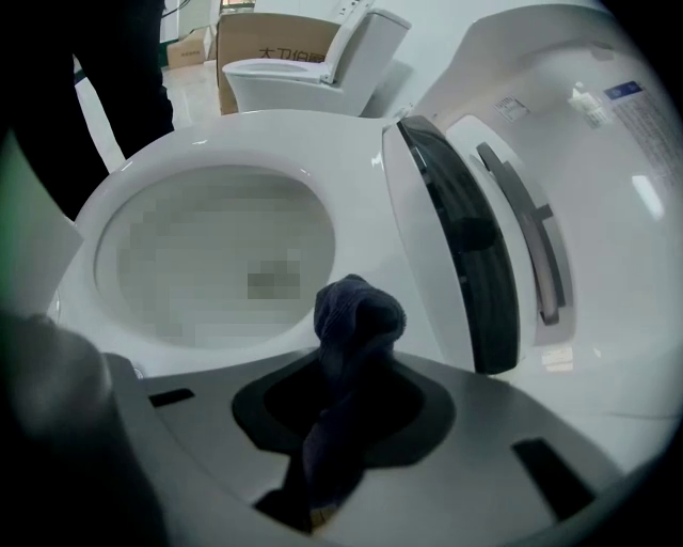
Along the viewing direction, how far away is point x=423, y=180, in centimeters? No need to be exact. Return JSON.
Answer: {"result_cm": 14}
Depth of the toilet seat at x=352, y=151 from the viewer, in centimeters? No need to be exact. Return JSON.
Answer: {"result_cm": 17}
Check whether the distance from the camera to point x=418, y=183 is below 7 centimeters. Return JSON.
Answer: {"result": false}
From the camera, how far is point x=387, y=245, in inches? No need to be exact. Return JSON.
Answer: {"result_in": 6}
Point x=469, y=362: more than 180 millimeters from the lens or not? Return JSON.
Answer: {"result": false}
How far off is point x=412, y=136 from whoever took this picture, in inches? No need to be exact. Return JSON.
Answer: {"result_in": 6}
